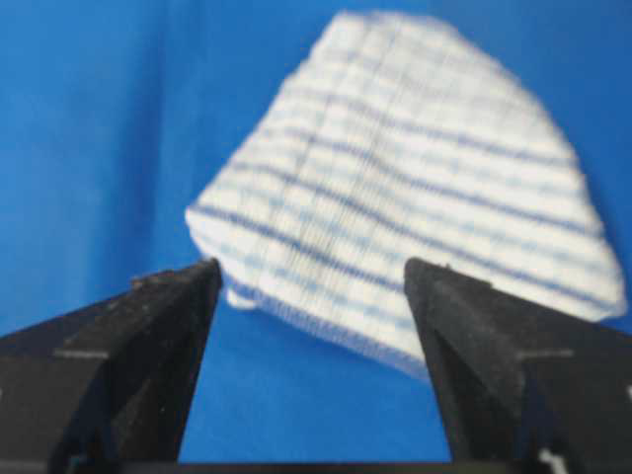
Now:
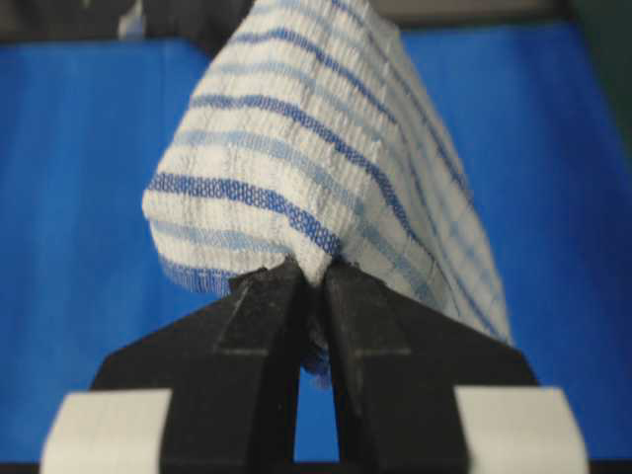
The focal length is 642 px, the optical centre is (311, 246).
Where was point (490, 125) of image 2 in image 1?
out of view
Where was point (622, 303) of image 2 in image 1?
out of view
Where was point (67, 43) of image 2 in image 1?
out of view
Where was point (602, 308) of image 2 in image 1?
out of view
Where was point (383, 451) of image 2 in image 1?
on the gripper
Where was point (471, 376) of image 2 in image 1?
on the gripper
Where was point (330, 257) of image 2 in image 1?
moved
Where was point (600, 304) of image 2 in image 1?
out of view
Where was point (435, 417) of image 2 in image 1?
on the gripper
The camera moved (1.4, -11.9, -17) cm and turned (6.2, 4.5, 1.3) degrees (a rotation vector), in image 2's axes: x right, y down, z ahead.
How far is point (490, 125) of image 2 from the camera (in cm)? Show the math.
Match in image 1: out of view, so can't triangulate
Depth ≈ 59.9 cm
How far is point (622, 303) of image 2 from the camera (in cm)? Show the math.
Match in image 1: out of view, so can't triangulate
Depth ≈ 52.9 cm
